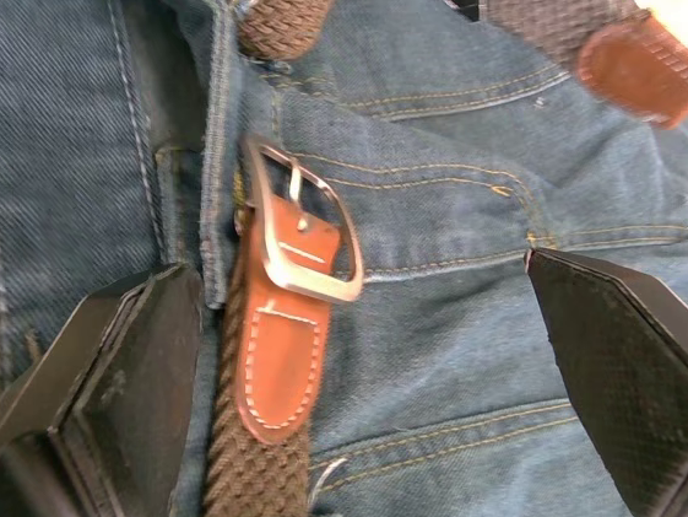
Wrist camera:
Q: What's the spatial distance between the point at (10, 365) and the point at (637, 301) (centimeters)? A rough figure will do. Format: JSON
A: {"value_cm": 11}
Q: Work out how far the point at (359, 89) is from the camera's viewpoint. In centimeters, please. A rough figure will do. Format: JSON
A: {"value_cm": 19}
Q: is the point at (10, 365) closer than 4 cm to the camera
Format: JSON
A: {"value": false}
